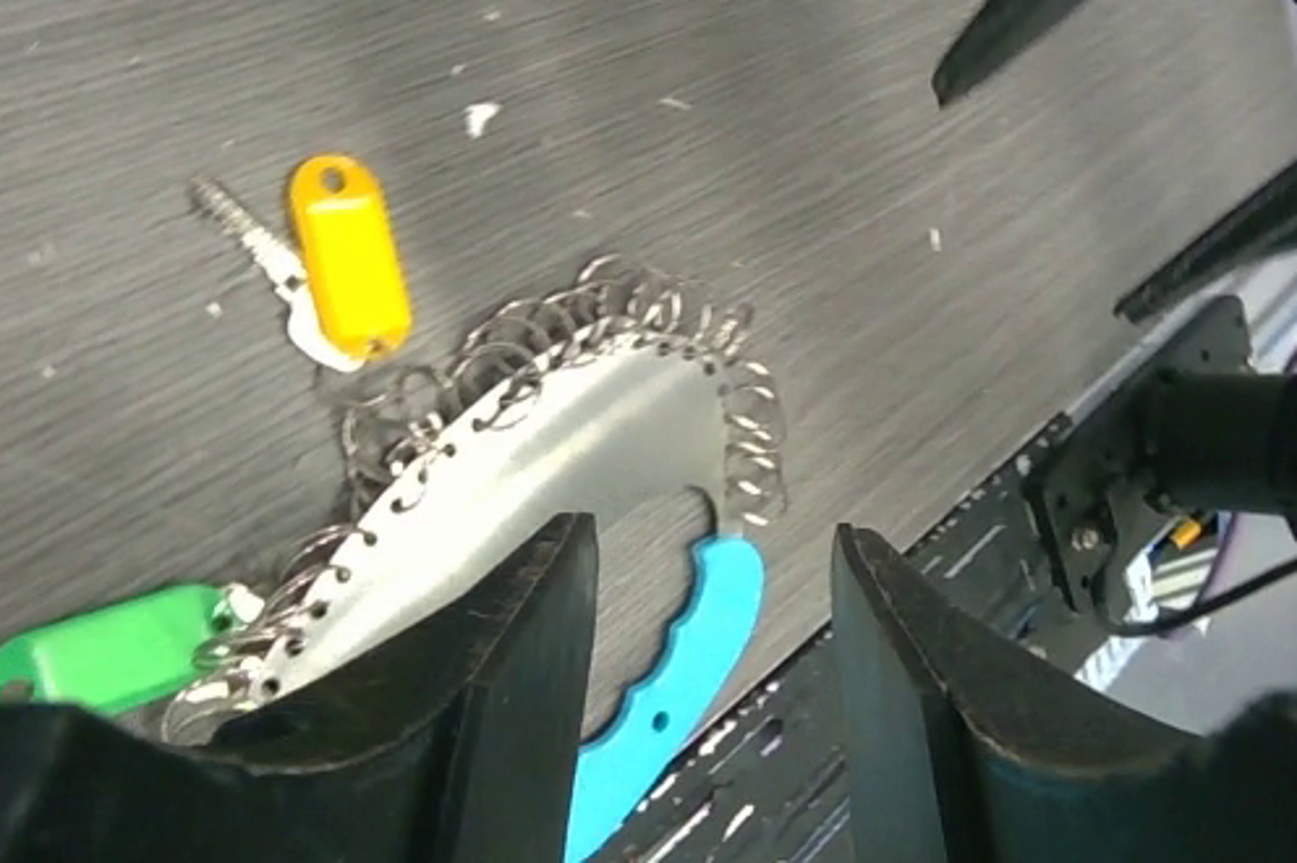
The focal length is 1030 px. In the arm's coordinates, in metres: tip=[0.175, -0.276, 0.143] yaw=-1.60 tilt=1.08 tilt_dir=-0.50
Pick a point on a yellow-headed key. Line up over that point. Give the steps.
Yellow-headed key: pixel (338, 207)
Going straight down, the gripper lands at: (384, 500)
Gap right in the picture ≈ -0.012 m
Gap up in the picture ≈ 0.068 m
Picture right, in the arm's axes = (cos(yaw), sin(yaw)) = (cos(-1.60), sin(-1.60)) = (-0.029, -1.000)
Picture up, in the arm's axes = (-sin(yaw), cos(yaw)) = (1.000, -0.029)
Move = gap right * picture right + gap up * picture up = -0.012 * (-0.029, -1.000) + 0.068 * (1.000, -0.029) = (0.068, 0.010) m
Goal = tip + move = (0.175, -0.276) + (0.068, 0.010) = (0.243, -0.266) m
Distance to move = sqrt(0.068^2 + 0.010^2) = 0.069 m
Already lined up (within 0.02 m)? 0.069 >= 0.02, so no
